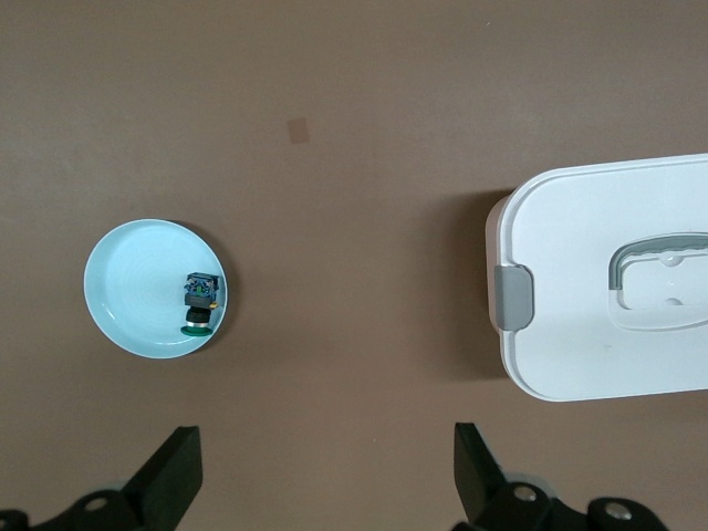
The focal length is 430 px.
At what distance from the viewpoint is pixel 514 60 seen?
1.717 feet

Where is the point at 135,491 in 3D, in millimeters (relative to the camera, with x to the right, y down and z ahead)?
(-59, 59, 113)

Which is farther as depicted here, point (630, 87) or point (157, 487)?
point (630, 87)

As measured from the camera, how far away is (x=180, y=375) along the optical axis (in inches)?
23.16

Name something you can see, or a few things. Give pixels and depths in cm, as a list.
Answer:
- light blue plate [128,288]: 56.6 cm

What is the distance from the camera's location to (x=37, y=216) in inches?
21.62

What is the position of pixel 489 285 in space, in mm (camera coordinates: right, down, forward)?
(163, 19, 530)

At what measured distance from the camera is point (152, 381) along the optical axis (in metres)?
0.589

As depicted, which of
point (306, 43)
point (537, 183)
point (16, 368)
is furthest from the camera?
point (16, 368)

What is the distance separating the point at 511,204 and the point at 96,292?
0.520 m

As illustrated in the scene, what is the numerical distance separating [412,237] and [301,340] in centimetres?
20.3

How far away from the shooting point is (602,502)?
9.9 centimetres

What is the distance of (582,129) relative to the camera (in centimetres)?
53.8

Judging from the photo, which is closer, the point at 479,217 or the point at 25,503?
the point at 479,217

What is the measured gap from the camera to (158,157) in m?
0.539

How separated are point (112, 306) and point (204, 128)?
26.6cm

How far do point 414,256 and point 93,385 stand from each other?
18.75 inches

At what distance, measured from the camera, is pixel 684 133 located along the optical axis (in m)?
0.540
